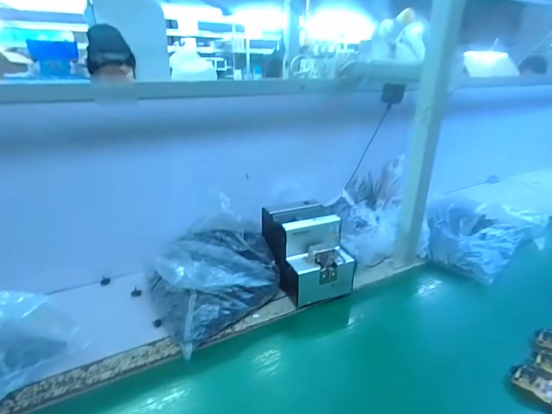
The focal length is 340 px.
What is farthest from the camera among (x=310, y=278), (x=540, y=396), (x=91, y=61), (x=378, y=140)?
(x=91, y=61)

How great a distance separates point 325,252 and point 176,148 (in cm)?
64.0

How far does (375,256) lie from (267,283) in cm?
30.0

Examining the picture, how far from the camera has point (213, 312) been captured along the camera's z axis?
1.900 feet

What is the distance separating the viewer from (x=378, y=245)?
0.821m

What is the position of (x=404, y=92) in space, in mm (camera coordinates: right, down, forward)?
(321, -284, 849)

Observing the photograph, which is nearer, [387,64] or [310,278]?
[310,278]

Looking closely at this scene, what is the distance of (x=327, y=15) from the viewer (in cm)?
122.9

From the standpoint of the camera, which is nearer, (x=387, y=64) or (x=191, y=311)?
(x=191, y=311)

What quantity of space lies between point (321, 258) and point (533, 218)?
2.256 ft

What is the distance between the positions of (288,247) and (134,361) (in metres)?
0.322

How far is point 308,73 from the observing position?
1011 millimetres

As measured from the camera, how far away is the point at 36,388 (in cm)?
48.9

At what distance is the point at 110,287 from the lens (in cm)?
69.8

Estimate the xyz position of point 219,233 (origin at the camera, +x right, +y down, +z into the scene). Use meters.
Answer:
(-0.114, 0.054, 0.686)

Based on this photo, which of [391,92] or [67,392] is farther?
[391,92]

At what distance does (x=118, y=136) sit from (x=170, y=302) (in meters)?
0.601

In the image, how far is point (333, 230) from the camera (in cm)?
68.7

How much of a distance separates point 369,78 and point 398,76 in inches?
2.73

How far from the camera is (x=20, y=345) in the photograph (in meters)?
0.486

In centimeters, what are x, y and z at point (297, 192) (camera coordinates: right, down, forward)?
(6.1, -4.1, 95.9)

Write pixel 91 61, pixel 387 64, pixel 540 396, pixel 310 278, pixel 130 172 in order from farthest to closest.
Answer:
pixel 91 61, pixel 130 172, pixel 387 64, pixel 310 278, pixel 540 396

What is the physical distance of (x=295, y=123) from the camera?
0.949 metres
